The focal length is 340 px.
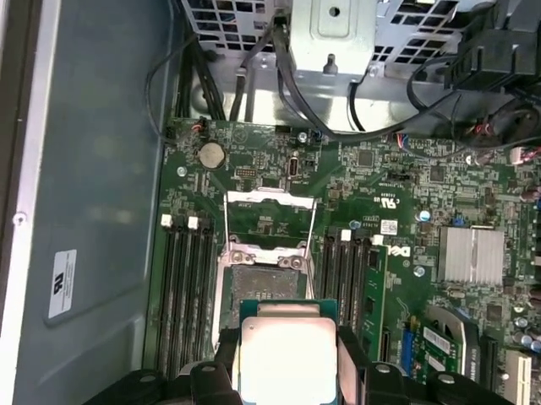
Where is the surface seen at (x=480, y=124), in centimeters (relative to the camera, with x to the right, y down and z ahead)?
(16.7, -6.4, 26.1)

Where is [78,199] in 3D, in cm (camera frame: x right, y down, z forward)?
(-9.4, -0.3, 16.4)

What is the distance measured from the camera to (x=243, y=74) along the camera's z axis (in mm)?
286

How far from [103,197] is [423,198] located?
23.0 centimetres

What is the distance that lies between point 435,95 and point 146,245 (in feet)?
0.883

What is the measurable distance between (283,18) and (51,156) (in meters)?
0.159

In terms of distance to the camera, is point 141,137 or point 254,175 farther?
point 254,175

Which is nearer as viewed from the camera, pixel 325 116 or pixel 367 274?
pixel 367 274

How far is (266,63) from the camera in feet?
0.936

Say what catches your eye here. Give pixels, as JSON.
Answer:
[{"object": "thin grey metal cpu cover", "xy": [270, 197]}]

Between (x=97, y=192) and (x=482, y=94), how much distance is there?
0.929 feet

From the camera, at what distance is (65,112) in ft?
0.481

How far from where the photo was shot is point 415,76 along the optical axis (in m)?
0.287

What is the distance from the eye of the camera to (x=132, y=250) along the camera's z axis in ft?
0.760

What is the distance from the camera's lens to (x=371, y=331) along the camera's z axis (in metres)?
0.239

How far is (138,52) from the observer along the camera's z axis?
21.6 cm

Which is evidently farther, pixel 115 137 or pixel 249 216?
pixel 249 216

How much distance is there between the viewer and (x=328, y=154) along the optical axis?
0.269 meters
